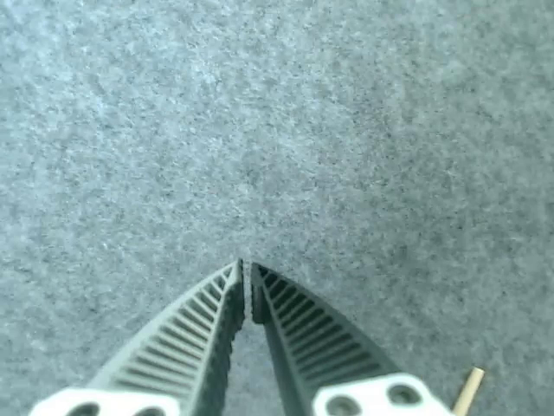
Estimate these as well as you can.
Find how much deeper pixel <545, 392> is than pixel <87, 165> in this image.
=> 3.9 cm.
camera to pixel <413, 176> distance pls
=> 17.1 cm.
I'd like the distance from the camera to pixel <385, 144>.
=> 16.9 cm.
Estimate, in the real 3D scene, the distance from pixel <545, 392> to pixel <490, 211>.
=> 9.5 cm.
